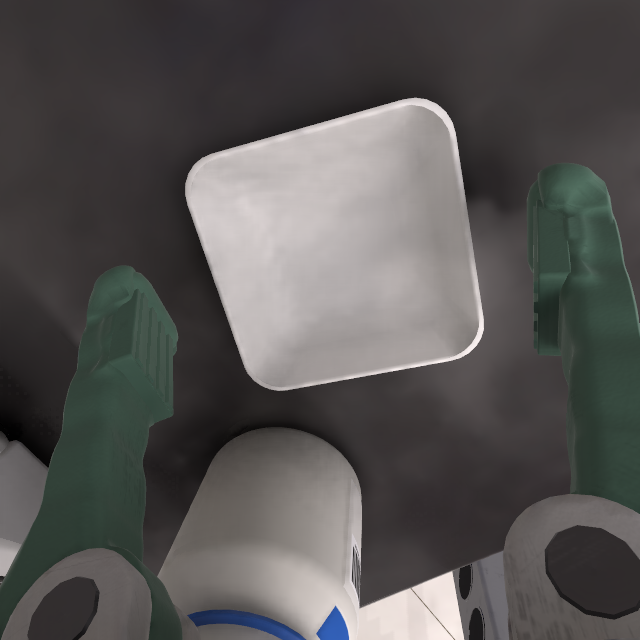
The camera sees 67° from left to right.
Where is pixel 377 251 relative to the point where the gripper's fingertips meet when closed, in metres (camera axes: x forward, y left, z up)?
(0.029, -0.016, 0.007)

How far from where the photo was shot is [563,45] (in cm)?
13.8

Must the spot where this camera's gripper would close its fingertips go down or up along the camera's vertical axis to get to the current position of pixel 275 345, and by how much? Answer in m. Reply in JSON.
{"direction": "down", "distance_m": 0.025}

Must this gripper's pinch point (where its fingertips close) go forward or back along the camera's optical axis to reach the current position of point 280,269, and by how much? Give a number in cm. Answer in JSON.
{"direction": "forward", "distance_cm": 3.4}

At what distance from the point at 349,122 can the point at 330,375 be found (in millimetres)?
80

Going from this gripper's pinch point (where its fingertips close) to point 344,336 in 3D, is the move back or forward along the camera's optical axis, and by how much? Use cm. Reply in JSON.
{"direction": "forward", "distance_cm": 3.7}

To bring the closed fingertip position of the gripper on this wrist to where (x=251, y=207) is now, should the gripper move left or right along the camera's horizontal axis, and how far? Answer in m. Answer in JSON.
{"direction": "left", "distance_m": 0.026}

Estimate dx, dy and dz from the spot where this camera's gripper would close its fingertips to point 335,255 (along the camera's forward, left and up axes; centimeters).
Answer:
(3.1, -0.2, 0.6)

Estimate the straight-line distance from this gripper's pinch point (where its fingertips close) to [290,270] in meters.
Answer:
0.038

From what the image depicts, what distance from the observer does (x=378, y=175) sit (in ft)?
0.505

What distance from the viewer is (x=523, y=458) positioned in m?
0.192

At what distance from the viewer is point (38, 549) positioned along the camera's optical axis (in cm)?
7.5

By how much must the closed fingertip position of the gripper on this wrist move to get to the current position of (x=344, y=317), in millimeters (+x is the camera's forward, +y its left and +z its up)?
(38, -5, -15)

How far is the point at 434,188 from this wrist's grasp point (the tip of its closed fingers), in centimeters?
4.0

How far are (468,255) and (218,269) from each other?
0.253ft

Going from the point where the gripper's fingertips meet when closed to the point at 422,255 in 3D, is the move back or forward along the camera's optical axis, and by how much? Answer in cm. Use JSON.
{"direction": "forward", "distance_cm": 2.5}

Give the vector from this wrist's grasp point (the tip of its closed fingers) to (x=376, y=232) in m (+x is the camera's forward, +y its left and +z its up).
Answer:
(0.027, -0.015, 0.013)

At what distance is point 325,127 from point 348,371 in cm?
7.7

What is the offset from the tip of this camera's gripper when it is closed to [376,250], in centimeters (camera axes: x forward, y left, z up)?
(2.9, -1.6, 0.8)

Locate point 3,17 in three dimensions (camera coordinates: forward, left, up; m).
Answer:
(0.150, 0.098, 0.094)
